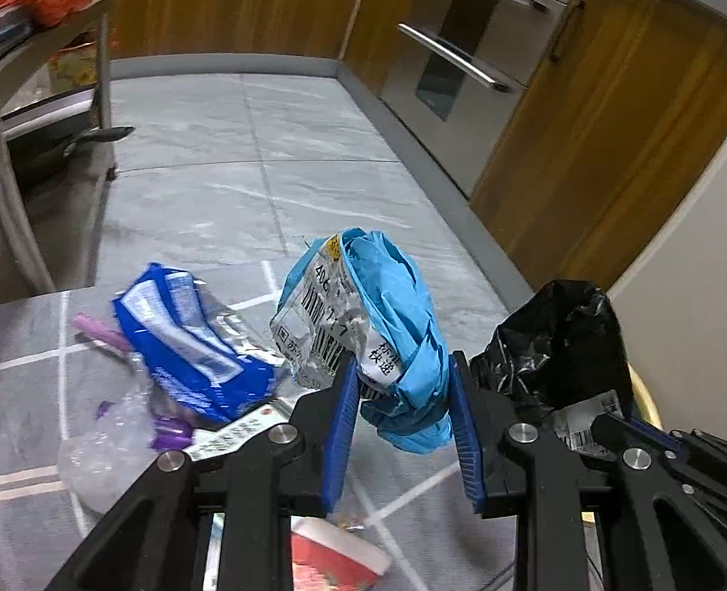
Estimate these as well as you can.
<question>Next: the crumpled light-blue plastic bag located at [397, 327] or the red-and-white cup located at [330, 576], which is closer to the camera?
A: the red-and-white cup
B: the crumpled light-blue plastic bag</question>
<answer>B</answer>
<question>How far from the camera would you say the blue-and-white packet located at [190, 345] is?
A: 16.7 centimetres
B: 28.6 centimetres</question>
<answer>B</answer>
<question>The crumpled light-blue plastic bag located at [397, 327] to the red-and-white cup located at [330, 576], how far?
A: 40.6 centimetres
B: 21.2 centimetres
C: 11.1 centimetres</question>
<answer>B</answer>
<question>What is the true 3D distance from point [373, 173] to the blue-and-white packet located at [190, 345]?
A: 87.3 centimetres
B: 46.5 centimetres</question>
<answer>A</answer>
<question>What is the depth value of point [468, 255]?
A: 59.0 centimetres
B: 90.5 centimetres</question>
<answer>B</answer>
